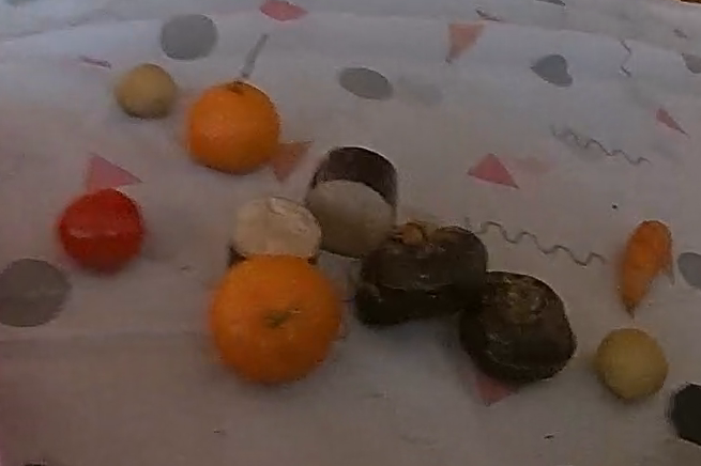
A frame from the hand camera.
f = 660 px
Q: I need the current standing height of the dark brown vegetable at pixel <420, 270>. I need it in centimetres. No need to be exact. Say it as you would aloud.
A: three centimetres
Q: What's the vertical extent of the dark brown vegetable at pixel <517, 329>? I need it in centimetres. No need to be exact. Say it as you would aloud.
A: two centimetres
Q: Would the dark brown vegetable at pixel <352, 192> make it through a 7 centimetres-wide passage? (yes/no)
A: yes
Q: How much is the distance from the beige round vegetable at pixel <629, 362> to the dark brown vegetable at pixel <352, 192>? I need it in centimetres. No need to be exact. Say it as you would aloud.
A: twelve centimetres
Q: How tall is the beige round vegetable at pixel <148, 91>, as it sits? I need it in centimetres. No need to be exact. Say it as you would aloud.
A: two centimetres
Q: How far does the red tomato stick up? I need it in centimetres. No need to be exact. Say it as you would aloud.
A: two centimetres
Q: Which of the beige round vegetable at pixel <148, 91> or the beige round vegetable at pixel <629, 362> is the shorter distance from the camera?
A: the beige round vegetable at pixel <629, 362>
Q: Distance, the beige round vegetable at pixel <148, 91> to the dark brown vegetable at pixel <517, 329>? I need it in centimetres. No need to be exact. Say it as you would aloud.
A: nineteen centimetres
